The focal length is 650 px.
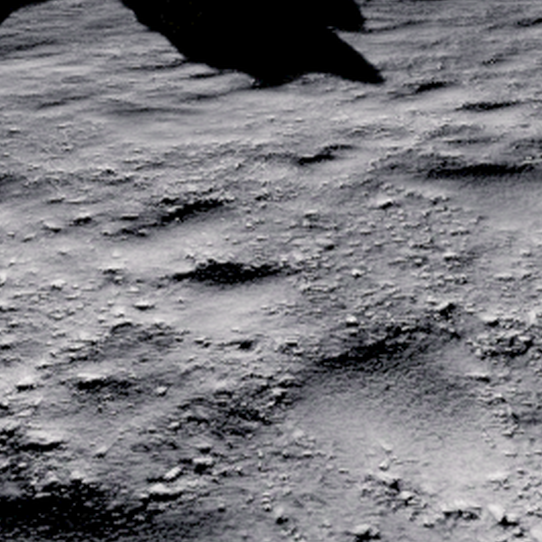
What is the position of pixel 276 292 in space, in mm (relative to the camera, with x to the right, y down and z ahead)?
(20, 99, 4017)

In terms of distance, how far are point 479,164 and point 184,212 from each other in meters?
2.50

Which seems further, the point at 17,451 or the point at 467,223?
the point at 467,223

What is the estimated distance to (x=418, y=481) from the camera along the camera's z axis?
2.79 m

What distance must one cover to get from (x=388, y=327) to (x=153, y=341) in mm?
1265

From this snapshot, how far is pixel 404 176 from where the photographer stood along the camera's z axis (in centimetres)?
539

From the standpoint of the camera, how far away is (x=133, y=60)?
10.5m

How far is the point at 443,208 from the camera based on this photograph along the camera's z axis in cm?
485

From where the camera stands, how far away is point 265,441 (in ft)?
9.74

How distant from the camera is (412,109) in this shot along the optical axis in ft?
23.3

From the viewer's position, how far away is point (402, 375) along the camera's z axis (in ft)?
10.9

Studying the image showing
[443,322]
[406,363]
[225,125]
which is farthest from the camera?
[225,125]

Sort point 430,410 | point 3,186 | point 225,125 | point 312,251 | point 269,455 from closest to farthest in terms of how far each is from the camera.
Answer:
point 269,455, point 430,410, point 312,251, point 3,186, point 225,125

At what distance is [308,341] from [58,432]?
4.35 feet

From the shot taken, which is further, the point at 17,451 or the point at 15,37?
the point at 15,37

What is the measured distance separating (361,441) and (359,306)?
1037mm

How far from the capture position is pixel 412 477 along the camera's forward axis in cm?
281

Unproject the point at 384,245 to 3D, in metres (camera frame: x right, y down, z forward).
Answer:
(0.74, -0.20, 4.45)

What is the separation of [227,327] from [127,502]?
3.97 ft

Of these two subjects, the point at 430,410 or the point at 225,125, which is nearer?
the point at 430,410

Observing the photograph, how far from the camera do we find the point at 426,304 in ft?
12.7

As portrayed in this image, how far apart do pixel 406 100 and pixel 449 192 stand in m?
2.68

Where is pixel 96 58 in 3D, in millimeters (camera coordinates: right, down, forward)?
(-3091, -3777, 10876)
